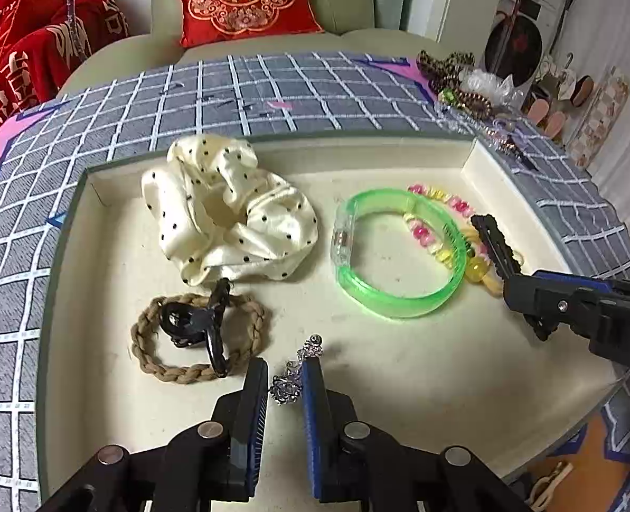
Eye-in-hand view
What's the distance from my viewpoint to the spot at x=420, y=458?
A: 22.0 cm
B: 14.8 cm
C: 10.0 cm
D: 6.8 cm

D

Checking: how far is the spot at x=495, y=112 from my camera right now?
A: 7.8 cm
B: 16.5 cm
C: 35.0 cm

C

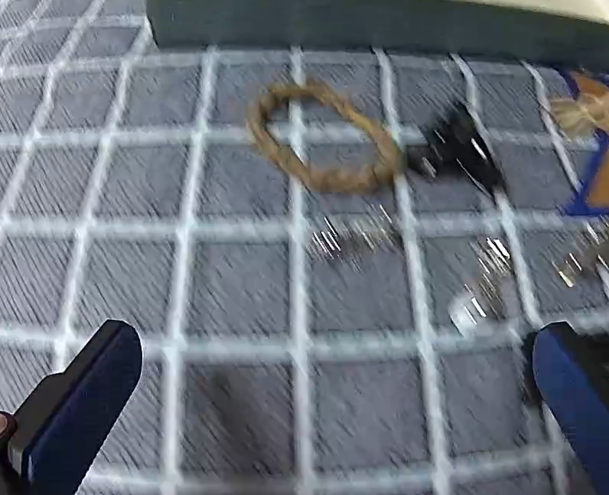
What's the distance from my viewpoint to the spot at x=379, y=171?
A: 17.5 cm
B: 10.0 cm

A

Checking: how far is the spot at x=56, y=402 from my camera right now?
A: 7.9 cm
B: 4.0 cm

A

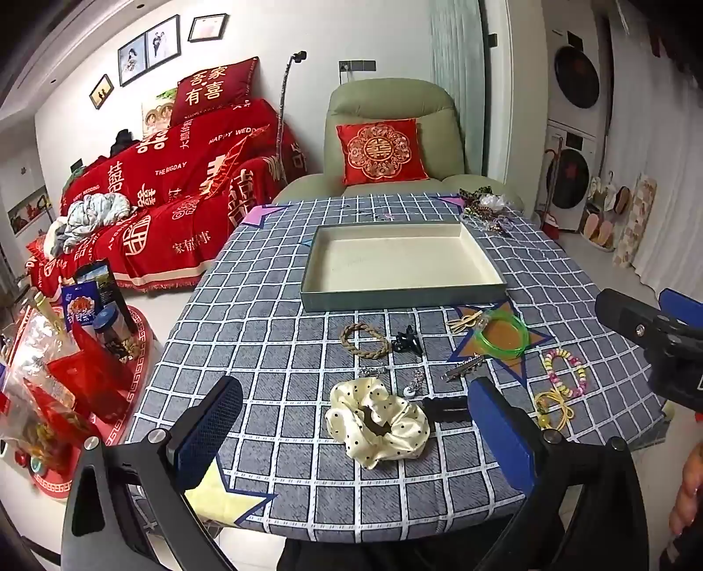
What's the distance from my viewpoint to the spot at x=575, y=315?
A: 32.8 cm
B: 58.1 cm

A

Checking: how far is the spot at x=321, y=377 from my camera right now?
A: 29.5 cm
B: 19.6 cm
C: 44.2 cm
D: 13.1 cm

A

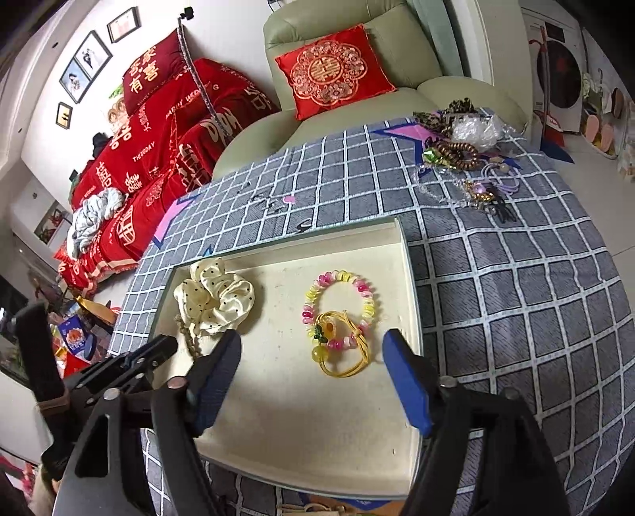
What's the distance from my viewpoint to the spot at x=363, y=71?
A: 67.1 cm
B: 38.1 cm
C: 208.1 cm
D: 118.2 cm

A

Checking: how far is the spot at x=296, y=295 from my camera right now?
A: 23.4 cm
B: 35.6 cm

A

